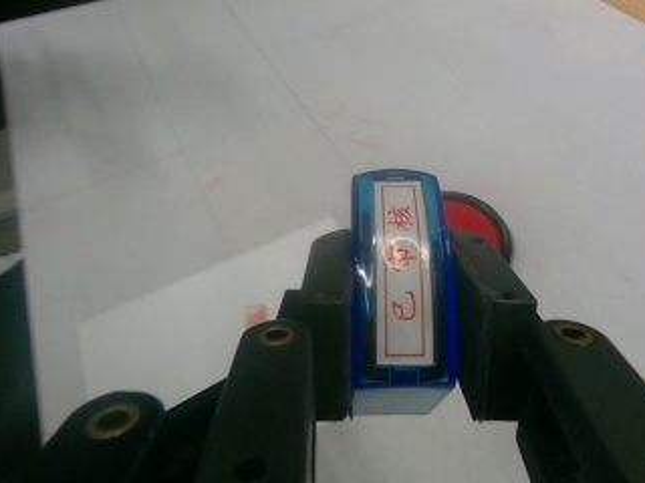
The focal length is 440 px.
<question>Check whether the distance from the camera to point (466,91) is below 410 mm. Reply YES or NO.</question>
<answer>YES</answer>
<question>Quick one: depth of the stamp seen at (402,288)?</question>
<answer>~87 mm</answer>
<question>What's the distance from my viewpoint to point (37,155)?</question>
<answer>~322 mm</answer>
